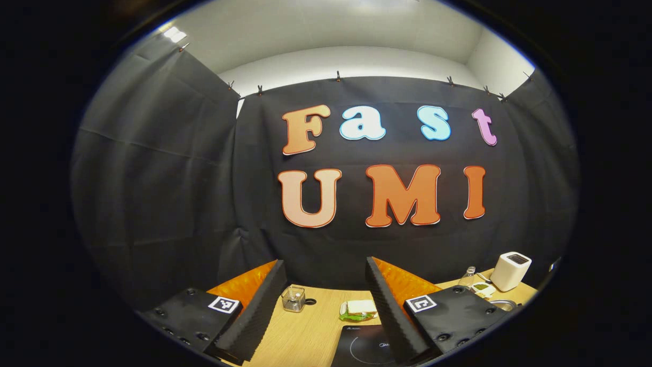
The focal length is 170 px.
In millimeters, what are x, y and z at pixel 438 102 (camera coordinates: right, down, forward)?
(654, -530, 720)

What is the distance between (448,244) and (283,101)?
4.302ft

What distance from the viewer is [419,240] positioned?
68.4cm

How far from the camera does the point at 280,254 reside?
2.725ft

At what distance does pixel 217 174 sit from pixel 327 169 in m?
0.568

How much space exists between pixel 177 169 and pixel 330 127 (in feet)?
2.478

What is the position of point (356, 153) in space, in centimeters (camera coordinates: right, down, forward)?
(14.4, -16.4, 79.3)

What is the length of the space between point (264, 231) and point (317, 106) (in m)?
0.844

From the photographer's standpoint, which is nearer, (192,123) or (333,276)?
(192,123)

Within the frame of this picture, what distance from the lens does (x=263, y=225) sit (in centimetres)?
87.1

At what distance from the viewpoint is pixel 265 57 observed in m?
1.535

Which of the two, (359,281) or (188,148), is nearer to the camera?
(188,148)

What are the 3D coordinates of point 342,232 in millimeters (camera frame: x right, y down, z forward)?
(77, 258, 767)

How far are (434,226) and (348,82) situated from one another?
1.025 m

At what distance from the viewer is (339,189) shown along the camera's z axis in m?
0.791

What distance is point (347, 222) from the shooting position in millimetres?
767

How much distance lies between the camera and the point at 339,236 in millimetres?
768

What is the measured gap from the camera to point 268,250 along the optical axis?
85.2 centimetres

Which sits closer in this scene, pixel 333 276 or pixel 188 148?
pixel 188 148

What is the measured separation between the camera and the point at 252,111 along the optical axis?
0.939 metres

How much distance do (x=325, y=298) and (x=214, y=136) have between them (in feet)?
3.510
